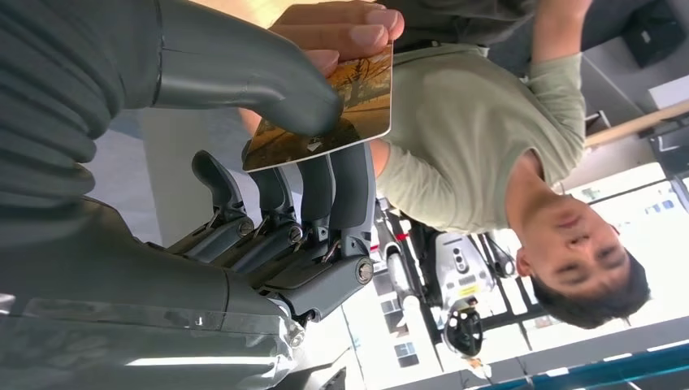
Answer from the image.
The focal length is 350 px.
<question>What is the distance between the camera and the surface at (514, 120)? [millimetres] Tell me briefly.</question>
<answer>Roughly 576 millimeters from the viewpoint.</answer>
